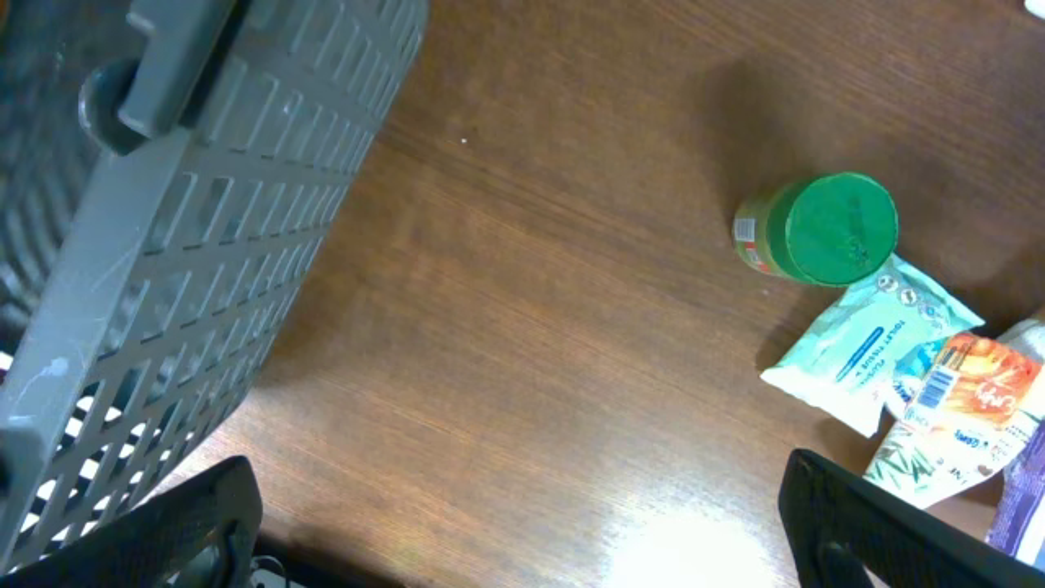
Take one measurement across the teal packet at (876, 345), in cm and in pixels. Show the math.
True size ≈ 11.6 cm
Edge pixels: (815, 406), (938, 284)
Apparent size = √((938 - 815)² + (406 - 284)²) = 173 px
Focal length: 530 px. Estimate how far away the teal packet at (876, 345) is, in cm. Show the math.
Depth = focal length × true size / apparent size = 530 × 11.6 / 173 = 35.5 cm
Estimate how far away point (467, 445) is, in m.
0.408
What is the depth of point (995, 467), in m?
0.351
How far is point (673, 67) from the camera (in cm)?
37.1
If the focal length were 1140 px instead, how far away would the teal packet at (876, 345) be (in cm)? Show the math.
Depth = focal length × true size / apparent size = 1140 × 11.6 / 173 = 76.4 cm
